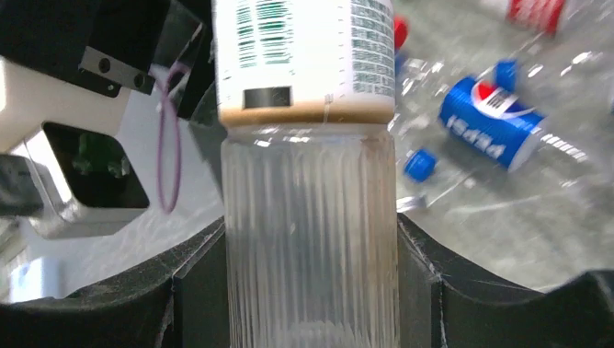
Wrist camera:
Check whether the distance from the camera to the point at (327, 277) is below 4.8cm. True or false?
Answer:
False.
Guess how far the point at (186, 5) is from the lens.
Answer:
18.5cm.
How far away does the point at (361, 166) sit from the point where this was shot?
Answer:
11.2cm.
